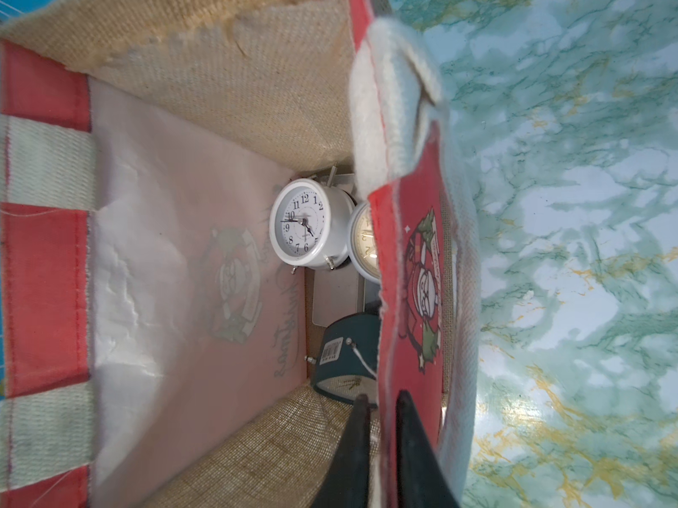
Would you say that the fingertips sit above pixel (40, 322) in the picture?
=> No
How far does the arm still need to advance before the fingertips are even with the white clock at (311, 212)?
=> About 20.8 cm
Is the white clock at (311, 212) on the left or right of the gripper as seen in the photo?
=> Left
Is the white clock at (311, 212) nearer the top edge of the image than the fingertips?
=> Yes
